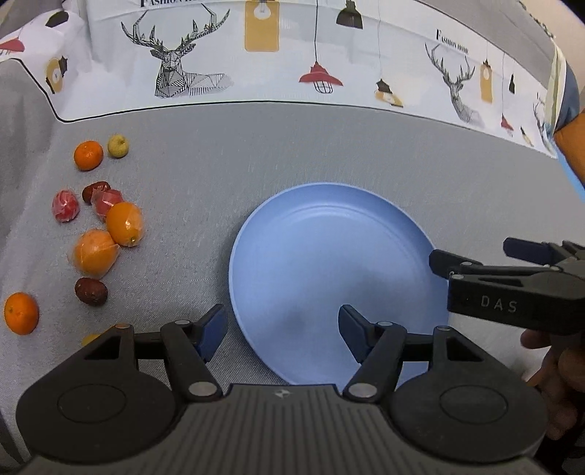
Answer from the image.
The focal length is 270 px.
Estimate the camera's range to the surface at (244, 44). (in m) 0.369
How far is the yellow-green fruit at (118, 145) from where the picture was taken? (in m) 0.256
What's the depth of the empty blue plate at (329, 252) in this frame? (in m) 0.248
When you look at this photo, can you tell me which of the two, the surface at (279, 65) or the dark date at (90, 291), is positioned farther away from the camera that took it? surface at (279, 65)
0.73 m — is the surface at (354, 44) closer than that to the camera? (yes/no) Yes
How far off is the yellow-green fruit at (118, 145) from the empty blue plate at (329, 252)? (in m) 0.263
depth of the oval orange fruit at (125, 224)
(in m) 0.200
